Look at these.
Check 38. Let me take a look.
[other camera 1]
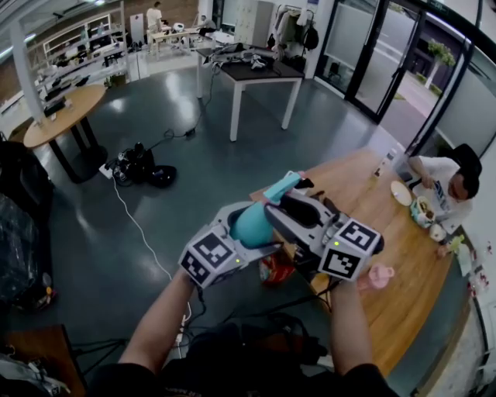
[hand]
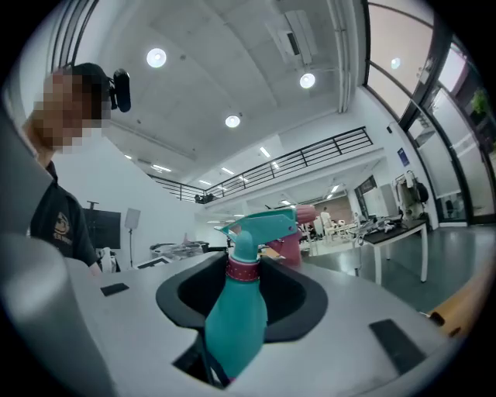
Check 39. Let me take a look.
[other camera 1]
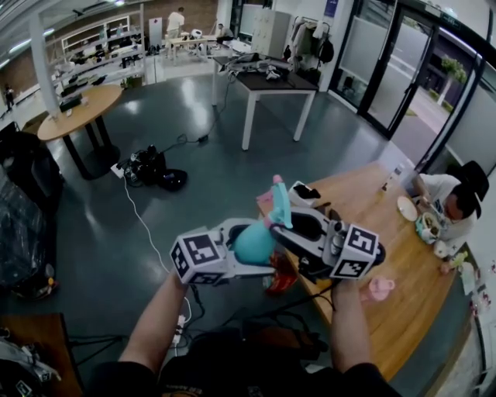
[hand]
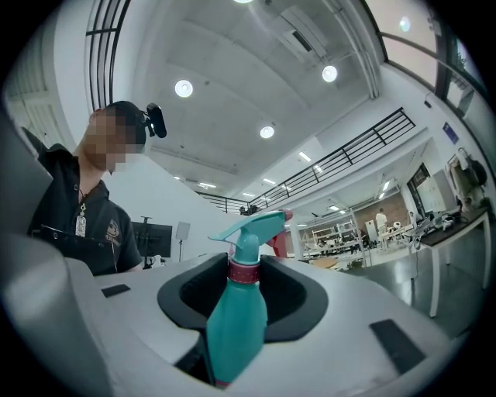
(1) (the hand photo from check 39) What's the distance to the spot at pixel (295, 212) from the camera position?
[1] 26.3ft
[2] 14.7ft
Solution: 2
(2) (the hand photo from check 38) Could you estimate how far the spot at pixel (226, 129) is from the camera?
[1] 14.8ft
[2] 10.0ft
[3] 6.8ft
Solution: 1
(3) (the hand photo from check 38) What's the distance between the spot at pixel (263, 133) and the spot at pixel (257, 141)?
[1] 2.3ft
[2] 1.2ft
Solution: 2
